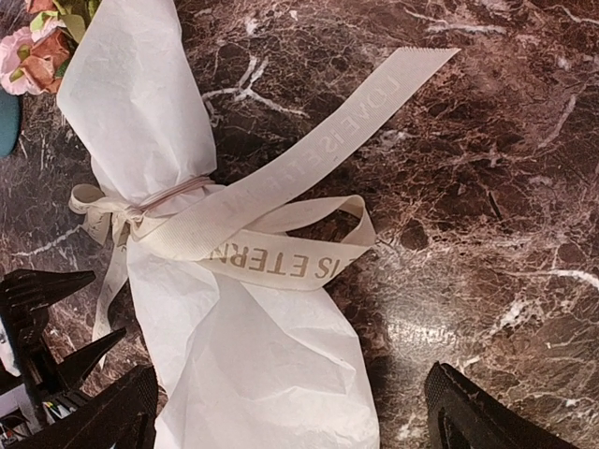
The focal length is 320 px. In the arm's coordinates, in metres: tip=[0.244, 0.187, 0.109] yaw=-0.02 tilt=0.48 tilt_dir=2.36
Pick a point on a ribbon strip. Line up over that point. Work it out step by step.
Ribbon strip: at (231, 233)
Where the gripper would land: (338, 314)
Offset right in the image ≈ -0.047 m
Offset up in the image ≈ 0.041 m
Image right, in the arm's axes = (cos(yaw), sin(yaw)) = (cos(-0.02), sin(-0.02)) = (1.000, -0.020)
Image up, in the arm's axes = (-sin(yaw), cos(yaw)) = (0.020, 1.000)
Move = offset right × image right + offset up × image up = -0.047 × (1.000, -0.020) + 0.041 × (0.020, 1.000) = (-0.046, 0.042) m
New position = tip + move = (0.244, 0.187) + (-0.046, 0.042) = (0.198, 0.229) m
Distance to move = √((-0.046)² + 0.042²) = 0.062 m
Lined up before moving (within 0.02 m)? 0.062 ≥ 0.02, so no
